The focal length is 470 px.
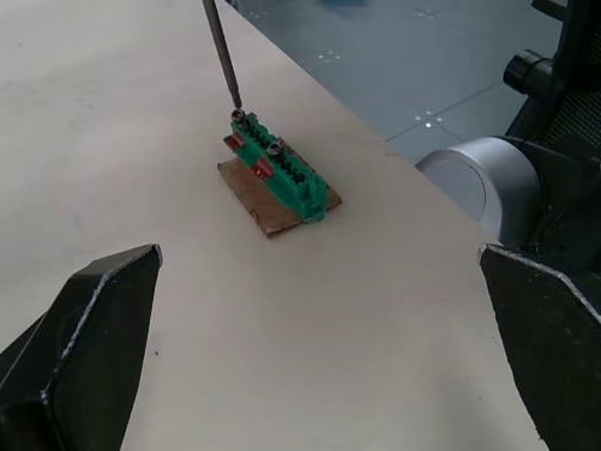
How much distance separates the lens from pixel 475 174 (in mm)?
307

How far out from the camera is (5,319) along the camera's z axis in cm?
14.0

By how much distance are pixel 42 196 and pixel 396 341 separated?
0.458ft

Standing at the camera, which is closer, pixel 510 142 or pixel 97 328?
pixel 97 328

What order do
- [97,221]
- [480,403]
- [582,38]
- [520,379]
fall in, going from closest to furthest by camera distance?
1. [520,379]
2. [480,403]
3. [97,221]
4. [582,38]

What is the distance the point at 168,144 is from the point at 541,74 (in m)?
0.427

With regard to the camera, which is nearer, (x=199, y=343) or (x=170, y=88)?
(x=199, y=343)

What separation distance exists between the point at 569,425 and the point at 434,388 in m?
0.047

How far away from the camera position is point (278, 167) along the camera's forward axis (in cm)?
15.9

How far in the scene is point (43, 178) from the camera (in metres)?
0.183

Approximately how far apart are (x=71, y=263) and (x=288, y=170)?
78 millimetres

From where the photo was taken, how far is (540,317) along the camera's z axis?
0.082m

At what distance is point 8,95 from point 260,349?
190 millimetres

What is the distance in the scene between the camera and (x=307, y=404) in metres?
0.119

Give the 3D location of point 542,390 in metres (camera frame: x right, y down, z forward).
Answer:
(0.041, 0.028, 0.081)

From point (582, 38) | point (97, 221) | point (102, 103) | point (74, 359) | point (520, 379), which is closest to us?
point (74, 359)

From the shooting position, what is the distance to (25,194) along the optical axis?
0.177 metres

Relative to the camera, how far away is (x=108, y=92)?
0.221m

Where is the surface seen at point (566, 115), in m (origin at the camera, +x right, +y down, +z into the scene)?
(0.262, -0.108, 0.473)

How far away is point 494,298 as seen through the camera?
9.9 centimetres

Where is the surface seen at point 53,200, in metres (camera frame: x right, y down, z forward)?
(-0.093, -0.009, 0.174)

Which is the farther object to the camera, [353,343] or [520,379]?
[353,343]

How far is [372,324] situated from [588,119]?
0.434 meters
